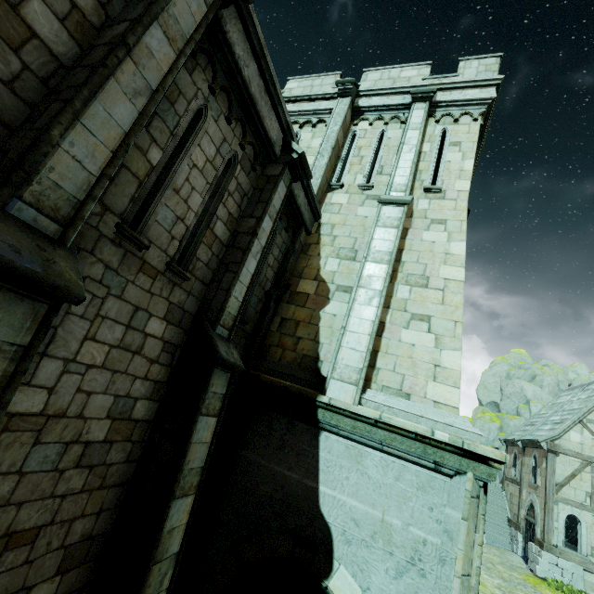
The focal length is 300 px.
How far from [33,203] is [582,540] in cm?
2824

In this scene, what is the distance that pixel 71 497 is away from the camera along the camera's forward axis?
3.62 meters

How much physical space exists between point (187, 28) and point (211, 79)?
1.10 metres

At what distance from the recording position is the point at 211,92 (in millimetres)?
4727

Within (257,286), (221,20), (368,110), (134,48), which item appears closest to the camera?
(134,48)

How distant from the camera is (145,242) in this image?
4020 millimetres

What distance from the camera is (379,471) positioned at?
5.64 m

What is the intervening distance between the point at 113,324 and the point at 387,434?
501cm

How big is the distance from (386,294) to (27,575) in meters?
7.35

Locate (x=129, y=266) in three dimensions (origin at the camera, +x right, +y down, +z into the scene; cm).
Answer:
(-226, -41, 400)

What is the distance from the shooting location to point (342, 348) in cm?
655

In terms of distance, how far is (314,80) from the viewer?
12.0 metres

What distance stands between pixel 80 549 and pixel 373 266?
707cm

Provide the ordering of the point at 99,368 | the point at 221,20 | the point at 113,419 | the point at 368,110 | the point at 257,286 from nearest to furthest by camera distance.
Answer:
the point at 99,368 < the point at 113,419 < the point at 221,20 < the point at 257,286 < the point at 368,110

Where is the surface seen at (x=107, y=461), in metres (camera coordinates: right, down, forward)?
(-2.57, 2.23, 4.02)

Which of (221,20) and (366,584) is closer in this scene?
(221,20)

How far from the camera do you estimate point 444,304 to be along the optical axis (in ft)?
22.7

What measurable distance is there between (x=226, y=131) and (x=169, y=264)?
262 centimetres

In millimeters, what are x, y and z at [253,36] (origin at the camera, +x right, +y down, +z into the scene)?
(-724, -4366, 4980)

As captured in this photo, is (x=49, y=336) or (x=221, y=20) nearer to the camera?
(x=49, y=336)

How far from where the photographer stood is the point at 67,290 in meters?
2.50

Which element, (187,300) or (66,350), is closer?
(66,350)

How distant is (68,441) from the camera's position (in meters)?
3.51
